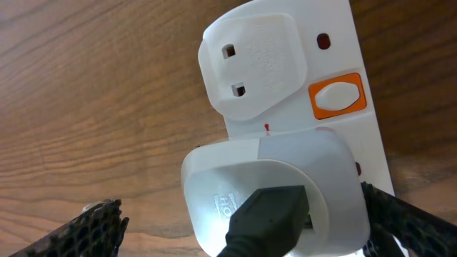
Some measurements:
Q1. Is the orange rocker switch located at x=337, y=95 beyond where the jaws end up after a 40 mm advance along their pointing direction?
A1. nope

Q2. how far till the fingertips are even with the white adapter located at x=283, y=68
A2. 1 in

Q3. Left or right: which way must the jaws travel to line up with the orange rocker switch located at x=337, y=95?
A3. right

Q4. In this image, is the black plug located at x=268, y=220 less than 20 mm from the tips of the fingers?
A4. nope

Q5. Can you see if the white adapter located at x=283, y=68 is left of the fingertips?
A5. nope

